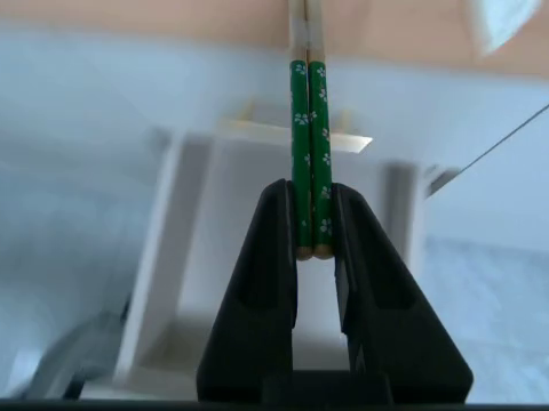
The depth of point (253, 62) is 0.301 metres.
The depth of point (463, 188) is 0.567 metres.
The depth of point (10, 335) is 1.028 metres.
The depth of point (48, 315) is 1.023 metres.
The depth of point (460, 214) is 0.721 metres.
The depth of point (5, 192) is 1.087 metres.
